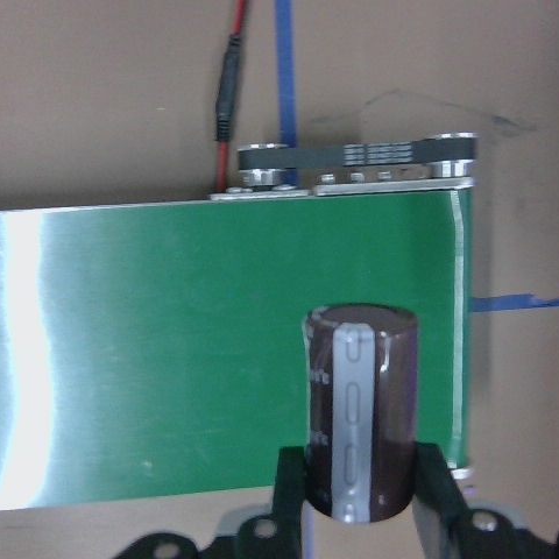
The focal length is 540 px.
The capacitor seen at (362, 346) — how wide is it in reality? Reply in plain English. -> The estimated width of the capacitor seen at (362, 346) is 28 mm.
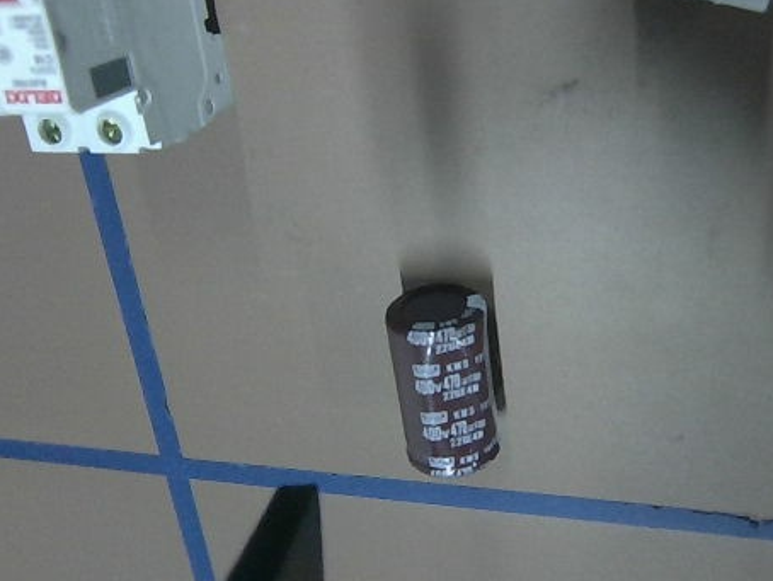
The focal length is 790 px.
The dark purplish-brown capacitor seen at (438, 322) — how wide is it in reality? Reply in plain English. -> The estimated width of the dark purplish-brown capacitor seen at (438, 322) is 27 mm.
